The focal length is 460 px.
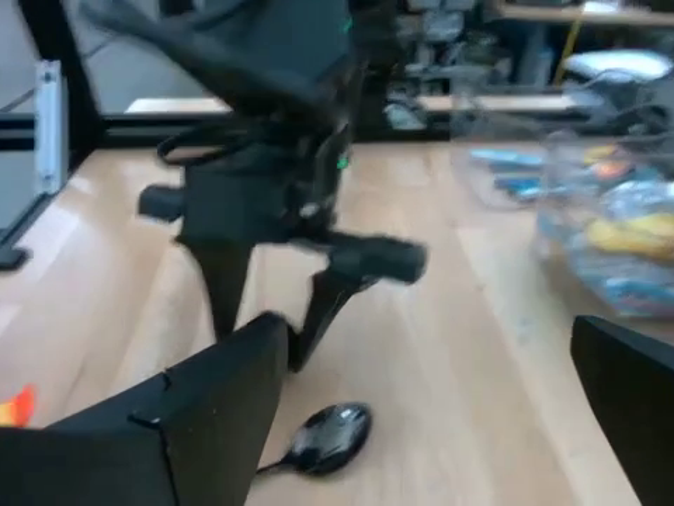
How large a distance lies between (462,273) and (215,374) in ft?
1.152

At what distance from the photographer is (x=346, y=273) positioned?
259 millimetres

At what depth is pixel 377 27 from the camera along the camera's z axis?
52.4cm

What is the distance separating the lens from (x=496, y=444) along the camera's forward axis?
0.882 feet

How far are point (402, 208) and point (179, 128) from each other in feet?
1.073

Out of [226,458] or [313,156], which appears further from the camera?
[313,156]

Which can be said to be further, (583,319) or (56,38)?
(56,38)

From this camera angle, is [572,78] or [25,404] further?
[572,78]

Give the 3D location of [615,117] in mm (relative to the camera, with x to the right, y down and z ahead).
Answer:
(399, -195, 608)

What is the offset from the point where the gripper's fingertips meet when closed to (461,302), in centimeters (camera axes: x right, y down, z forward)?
(8.2, 2.3, 26.3)

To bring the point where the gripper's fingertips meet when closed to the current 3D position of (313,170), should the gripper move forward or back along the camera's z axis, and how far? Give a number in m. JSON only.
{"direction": "forward", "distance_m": 0.130}

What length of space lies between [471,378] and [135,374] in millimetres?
232

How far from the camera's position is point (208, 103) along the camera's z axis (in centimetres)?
69.3

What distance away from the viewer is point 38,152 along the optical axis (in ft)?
1.747

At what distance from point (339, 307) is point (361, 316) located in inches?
3.41

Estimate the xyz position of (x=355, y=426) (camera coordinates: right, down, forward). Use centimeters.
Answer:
(1.1, 10.0, 26.1)

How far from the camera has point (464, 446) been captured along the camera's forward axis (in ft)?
0.886

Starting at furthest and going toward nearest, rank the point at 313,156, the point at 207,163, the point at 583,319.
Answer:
the point at 313,156, the point at 207,163, the point at 583,319

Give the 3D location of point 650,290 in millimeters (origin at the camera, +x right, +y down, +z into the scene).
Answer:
(238, 28, 318)

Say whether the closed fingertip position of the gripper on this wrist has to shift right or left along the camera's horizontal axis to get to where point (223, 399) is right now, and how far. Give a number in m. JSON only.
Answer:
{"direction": "left", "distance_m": 0.040}

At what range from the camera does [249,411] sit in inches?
3.39

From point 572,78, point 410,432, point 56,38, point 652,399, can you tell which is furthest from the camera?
point 572,78

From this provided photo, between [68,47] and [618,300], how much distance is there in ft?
2.008

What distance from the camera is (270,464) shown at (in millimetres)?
268

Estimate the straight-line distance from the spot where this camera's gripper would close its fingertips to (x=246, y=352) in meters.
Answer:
0.044

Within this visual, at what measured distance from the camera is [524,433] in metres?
0.274

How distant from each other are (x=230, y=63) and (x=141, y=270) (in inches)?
10.81
